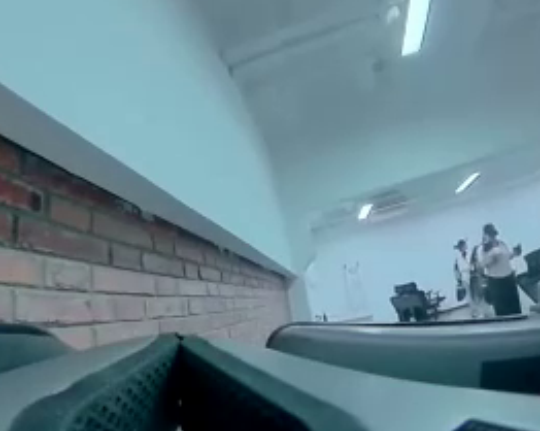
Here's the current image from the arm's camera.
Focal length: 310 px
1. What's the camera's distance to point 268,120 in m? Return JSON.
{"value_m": 3.24}
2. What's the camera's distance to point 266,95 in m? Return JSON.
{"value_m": 2.86}
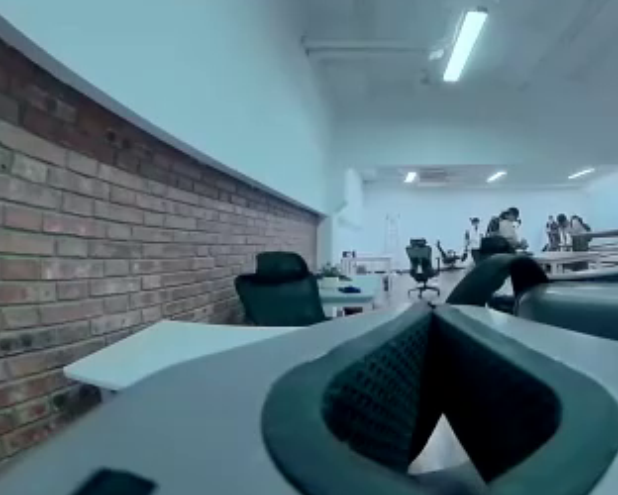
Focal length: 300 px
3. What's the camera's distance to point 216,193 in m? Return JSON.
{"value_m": 1.65}
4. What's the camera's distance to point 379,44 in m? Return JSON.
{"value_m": 2.19}
